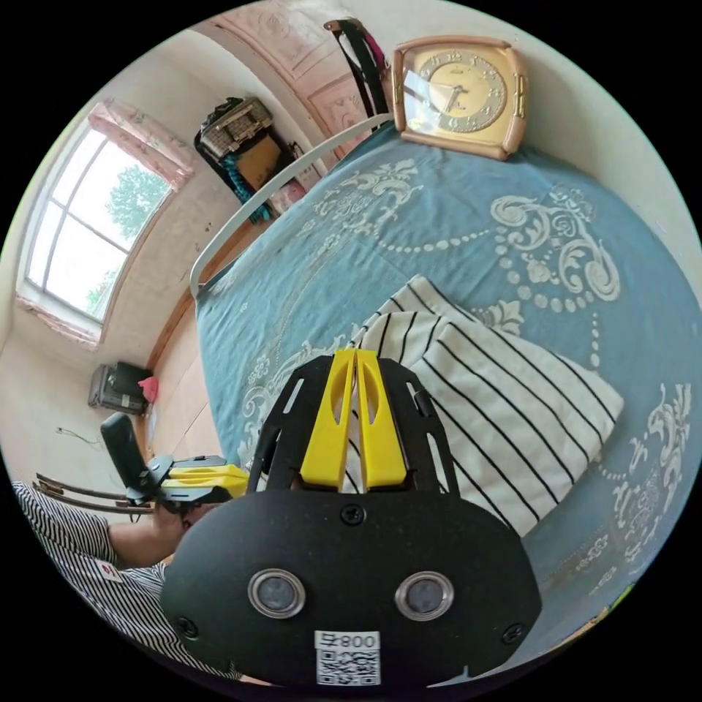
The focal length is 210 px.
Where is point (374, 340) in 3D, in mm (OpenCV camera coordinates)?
(26, -23, 281)

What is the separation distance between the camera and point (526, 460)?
16.3 centimetres

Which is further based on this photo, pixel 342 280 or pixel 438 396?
pixel 342 280

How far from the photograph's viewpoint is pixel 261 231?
2.08 metres

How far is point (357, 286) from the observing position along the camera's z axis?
0.36 meters

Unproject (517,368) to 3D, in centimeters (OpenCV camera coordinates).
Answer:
(19.3, 1.4, 19.9)

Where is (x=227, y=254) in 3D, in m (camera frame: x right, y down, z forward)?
(-1.795, -1.434, 2.338)

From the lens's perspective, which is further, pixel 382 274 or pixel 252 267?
pixel 252 267

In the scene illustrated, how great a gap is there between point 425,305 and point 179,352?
3.40 m

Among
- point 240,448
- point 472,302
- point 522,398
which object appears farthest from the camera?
point 240,448

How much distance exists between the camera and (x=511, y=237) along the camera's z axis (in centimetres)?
25.4

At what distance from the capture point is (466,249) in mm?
287

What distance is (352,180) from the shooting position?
0.50m

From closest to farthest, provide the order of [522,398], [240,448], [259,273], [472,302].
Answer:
1. [522,398]
2. [472,302]
3. [240,448]
4. [259,273]

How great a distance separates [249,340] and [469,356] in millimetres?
442

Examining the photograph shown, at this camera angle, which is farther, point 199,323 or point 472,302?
point 199,323

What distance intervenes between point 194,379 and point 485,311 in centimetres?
265.8

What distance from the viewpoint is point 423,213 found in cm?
34.8

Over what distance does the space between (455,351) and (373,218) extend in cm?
35.6

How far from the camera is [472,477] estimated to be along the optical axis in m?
0.19

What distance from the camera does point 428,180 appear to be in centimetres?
37.0

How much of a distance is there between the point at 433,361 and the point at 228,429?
43.7 cm

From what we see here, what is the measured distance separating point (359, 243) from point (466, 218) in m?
0.22
